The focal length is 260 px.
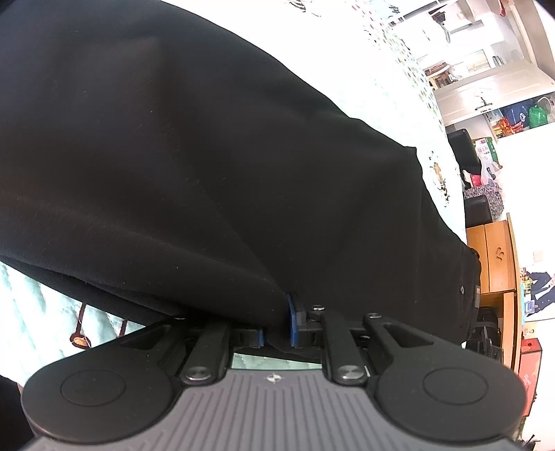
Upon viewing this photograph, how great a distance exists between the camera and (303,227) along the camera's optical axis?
0.589 ft

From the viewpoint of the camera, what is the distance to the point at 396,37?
927 mm

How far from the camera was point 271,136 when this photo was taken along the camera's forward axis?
0.174 m

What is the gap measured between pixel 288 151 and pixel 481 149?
91.99 inches

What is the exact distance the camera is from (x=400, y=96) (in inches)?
20.64

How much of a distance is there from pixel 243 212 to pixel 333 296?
0.295 feet

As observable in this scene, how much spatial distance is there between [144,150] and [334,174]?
147 mm

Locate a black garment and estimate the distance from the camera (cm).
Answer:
[215, 166], 14.9 cm

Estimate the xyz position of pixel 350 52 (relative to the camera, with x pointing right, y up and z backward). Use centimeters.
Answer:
(14.6, 34.5, -38.2)

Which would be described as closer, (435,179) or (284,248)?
(284,248)

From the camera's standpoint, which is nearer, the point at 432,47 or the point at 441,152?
the point at 441,152

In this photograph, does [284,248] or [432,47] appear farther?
[432,47]

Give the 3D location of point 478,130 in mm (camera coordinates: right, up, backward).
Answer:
(2030, 1034, -1774)

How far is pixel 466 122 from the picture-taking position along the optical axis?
1.899 metres

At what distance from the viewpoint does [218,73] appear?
152 mm

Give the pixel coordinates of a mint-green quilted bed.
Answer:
(24, 305)

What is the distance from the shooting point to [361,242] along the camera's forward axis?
211 millimetres

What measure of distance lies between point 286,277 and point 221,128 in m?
0.104

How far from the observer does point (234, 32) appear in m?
0.194
